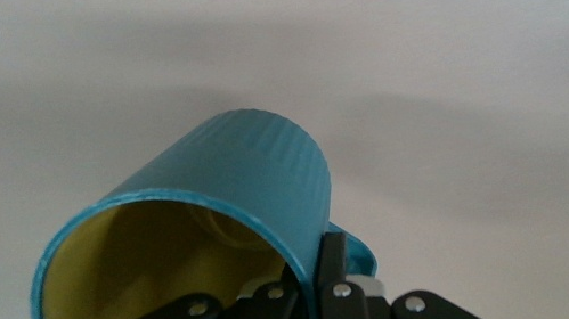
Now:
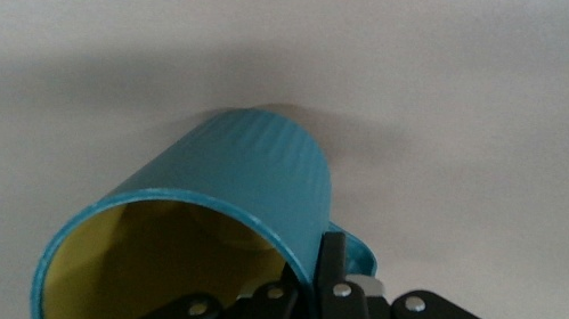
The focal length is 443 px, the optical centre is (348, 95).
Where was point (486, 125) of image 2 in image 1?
hidden
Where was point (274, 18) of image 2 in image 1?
[96, 61]
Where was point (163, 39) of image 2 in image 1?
[21, 65]
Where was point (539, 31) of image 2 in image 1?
[276, 91]
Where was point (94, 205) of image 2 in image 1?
moved
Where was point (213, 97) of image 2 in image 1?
[54, 108]
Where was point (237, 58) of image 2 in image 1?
[71, 84]
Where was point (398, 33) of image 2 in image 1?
[179, 81]
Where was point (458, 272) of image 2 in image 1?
hidden
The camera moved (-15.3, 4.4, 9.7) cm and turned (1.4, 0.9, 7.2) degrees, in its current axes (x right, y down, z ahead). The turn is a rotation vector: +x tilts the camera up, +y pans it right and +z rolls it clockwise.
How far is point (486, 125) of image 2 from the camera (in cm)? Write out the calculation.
Match in image 1: hidden, so can't triangulate
Depth by eye ≈ 23.2 cm
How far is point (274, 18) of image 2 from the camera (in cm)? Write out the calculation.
Match in image 1: (96, 61)
Lens distortion: small
Corrected for the turn = (96, 61) rotated by (-1.4, -0.9, -7.2) degrees = (85, 104)
Parallax in x = 85 − 274 = -189 px
Pixels from centre = 85 − 348 = -263 px
Depth = (focal length × move right − pixels from centre × move ahead) ÷ parallax = (443 × (-15.3) − (-263) × 9.7) ÷ (-189) = (-6777.9 − (-2551.1)) ÷ (-189) = -4226.8 ÷ (-189) = 22.4 cm
